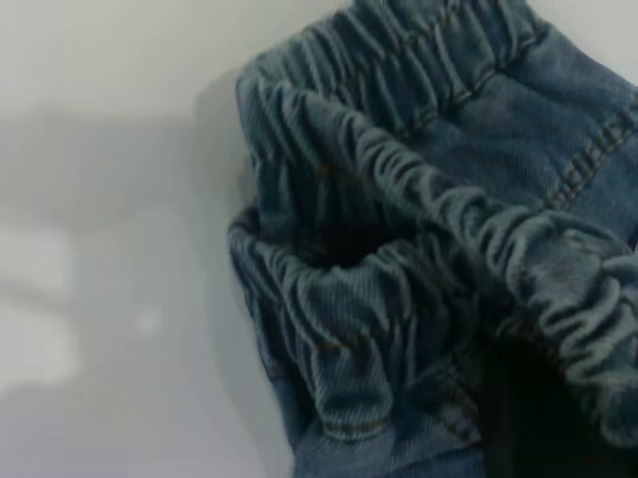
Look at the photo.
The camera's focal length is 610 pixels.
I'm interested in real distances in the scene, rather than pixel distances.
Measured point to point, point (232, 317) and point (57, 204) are 6 cm apart.
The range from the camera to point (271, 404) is 19 cm.
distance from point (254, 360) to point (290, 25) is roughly 11 cm
